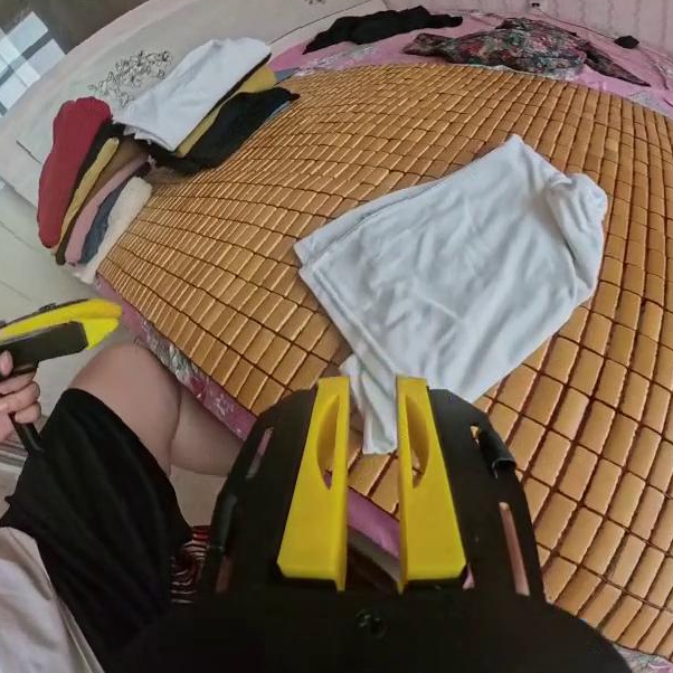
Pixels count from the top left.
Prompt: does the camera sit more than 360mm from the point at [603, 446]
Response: no

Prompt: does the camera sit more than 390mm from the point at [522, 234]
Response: no

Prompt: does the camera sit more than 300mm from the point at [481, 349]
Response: no

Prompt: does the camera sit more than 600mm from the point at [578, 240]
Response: no

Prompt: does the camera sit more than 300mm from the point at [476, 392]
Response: no

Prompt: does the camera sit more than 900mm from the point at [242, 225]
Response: no

